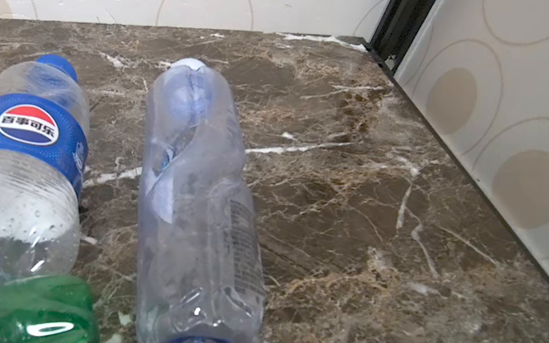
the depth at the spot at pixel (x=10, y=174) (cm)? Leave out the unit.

12.7

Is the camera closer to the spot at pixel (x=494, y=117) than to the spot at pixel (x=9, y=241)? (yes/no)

No

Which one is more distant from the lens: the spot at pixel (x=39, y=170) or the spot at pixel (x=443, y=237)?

spot at pixel (x=443, y=237)

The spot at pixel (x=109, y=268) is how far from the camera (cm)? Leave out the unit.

17.9

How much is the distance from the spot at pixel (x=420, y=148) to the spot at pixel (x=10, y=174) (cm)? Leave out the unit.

28.9

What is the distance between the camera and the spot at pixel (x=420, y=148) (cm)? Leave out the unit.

33.5

